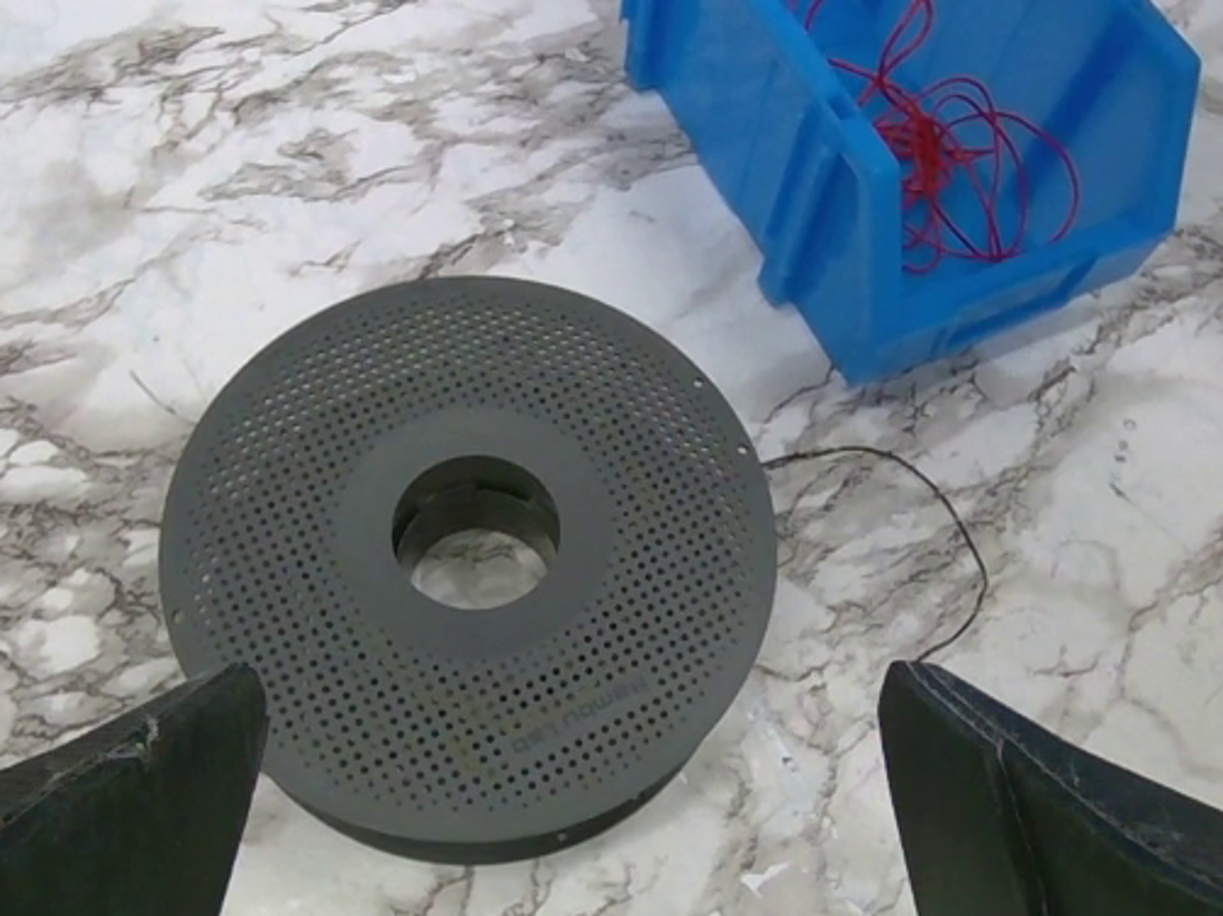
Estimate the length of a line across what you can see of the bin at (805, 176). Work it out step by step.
True span ~ 19.6 cm
Opposite edges: (707, 170), (1182, 170)
Apparent span = 1182 - 707 = 475 px
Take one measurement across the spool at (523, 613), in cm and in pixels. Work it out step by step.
True span ~ 19.9 cm
Opposite edges: (260, 350), (679, 769)
Apparent span = sqrt((679 - 260)**2 + (769 - 350)**2) = 593 px
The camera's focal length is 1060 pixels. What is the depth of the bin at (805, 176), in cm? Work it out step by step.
Depth = focal length * true span / apparent span = 1060 * 19.6 / 475 = 43.7 cm
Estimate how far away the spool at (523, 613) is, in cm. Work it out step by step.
Depth = focal length * true span / apparent span = 1060 * 19.9 / 593 = 35.6 cm
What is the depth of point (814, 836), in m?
0.384
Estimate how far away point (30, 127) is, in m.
0.469
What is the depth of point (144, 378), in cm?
42.7
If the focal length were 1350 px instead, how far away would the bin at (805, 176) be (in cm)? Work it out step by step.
Depth = focal length * true span / apparent span = 1350 * 19.6 / 475 = 55.7 cm
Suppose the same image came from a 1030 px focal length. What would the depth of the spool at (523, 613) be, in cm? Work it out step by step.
Depth = focal length * true span / apparent span = 1030 * 19.9 / 593 = 34.6 cm
